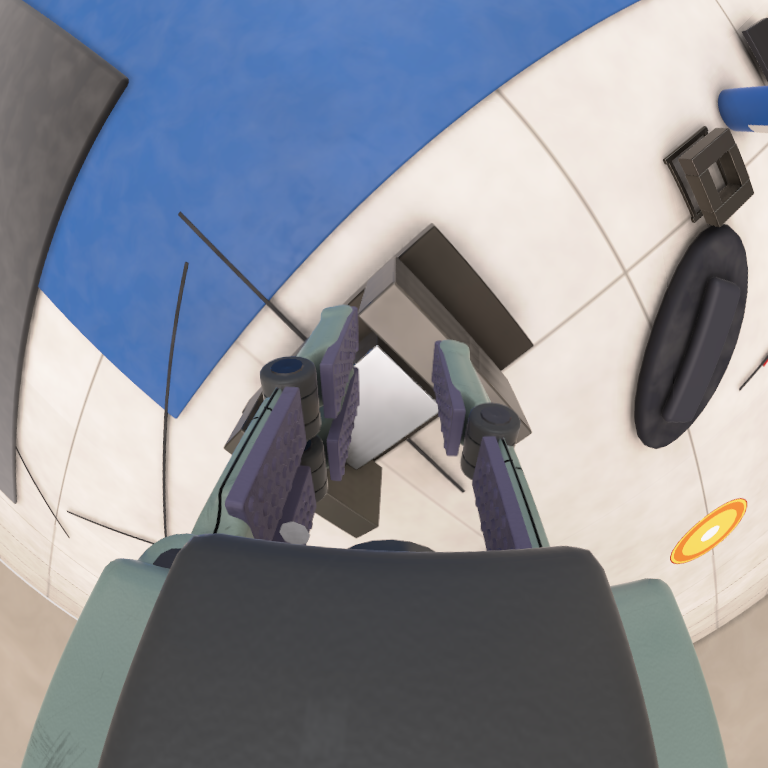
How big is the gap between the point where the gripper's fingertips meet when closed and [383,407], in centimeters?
21.1

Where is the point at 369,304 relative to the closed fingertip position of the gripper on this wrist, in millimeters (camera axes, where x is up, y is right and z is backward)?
(52, -14, -106)

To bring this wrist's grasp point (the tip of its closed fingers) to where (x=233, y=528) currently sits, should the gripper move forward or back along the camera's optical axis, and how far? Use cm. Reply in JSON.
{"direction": "back", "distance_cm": 7.7}

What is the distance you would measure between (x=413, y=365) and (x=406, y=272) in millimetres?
83

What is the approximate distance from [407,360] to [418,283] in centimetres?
8.0

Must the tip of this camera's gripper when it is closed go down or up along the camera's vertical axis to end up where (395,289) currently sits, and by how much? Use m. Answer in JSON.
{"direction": "up", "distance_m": 0.060}

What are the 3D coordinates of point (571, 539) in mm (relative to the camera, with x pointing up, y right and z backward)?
(-314, 378, -632)

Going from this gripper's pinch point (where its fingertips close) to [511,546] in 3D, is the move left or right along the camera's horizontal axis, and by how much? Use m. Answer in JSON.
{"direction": "right", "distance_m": 0.021}

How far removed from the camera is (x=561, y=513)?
0.588 meters

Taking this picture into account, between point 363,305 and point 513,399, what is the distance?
6.21 inches

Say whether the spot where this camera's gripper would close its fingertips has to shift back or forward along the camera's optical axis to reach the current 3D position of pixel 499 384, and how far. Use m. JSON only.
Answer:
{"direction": "forward", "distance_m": 0.166}

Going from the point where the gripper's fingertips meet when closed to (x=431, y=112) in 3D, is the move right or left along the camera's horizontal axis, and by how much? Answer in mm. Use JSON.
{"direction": "right", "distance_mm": 42}

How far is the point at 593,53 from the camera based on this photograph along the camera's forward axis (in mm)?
237

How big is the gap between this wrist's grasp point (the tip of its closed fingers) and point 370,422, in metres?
0.223

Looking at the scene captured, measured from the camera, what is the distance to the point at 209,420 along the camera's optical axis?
1.658ft

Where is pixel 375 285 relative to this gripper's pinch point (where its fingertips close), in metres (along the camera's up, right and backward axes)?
(0.073, -0.010, -0.137)

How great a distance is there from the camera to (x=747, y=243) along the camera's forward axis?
0.317 meters

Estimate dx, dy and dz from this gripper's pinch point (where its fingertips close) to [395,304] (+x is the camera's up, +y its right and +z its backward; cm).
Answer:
(5.1, 0.4, -10.5)

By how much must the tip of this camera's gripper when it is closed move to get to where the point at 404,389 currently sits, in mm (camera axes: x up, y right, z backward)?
(-6, 14, -199)

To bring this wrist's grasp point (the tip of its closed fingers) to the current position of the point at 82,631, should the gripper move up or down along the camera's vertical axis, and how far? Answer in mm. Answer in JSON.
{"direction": "down", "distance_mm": 32}
